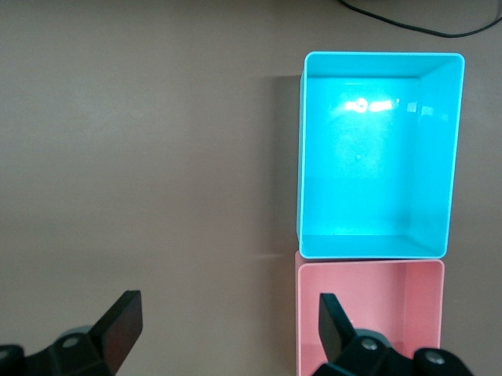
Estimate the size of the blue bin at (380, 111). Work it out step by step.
Real size ≈ 32.0 cm
Edges: (377, 258), (382, 53)
Apparent size = sqrt((382 - 377)^2 + (258 - 53)^2) = 205 px
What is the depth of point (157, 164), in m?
0.566
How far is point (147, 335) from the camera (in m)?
0.607
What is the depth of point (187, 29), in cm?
53.7
